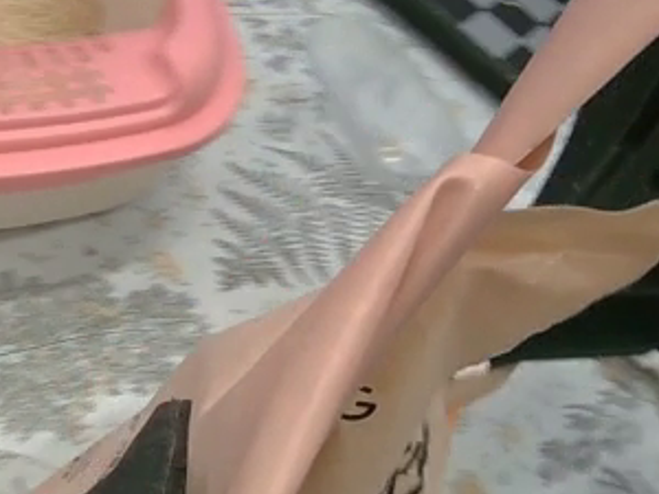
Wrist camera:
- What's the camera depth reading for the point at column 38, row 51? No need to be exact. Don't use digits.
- Three hundred sixty-eight millimetres
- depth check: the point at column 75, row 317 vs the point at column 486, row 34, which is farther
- The point at column 486, row 34
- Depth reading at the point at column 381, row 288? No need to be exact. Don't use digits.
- Ninety-three millimetres
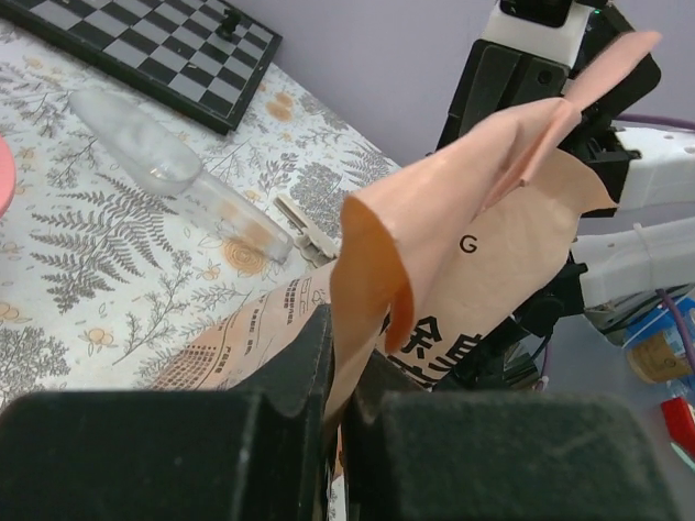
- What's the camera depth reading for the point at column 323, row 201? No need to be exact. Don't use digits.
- Five hundred forty-two millimetres
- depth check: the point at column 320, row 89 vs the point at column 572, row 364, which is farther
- The point at column 320, row 89
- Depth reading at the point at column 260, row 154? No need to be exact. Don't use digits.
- Five hundred twenty-eight millimetres
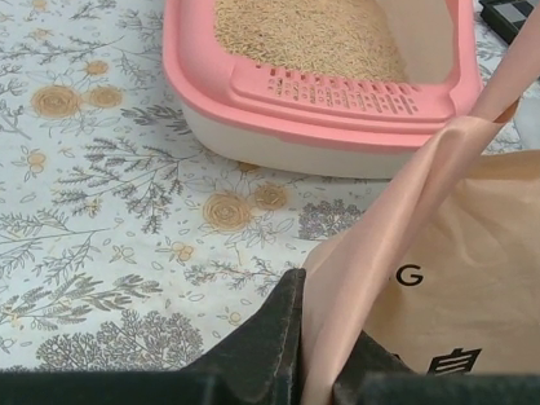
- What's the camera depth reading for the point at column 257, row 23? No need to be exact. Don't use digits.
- Five hundred thirty-nine millimetres
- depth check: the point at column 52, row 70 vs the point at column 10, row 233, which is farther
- The point at column 52, row 70
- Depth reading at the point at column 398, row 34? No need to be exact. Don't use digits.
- Six hundred millimetres
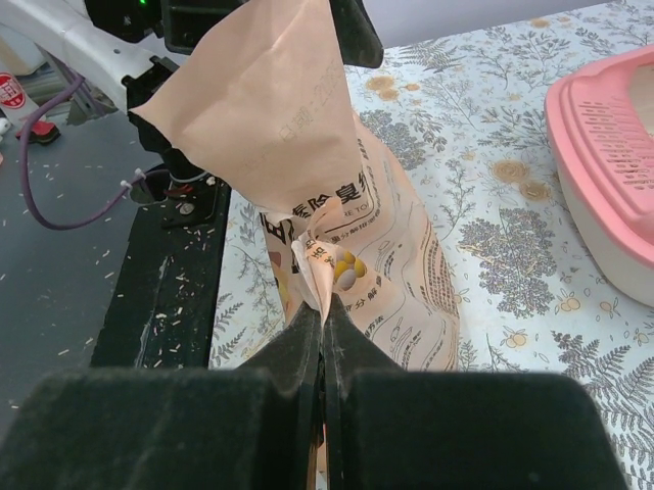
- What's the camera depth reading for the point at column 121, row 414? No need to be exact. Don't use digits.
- Thirty-two millimetres
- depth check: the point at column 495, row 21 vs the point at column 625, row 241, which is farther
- The point at column 495, row 21
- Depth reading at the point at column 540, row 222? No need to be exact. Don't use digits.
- Four hundred one millimetres
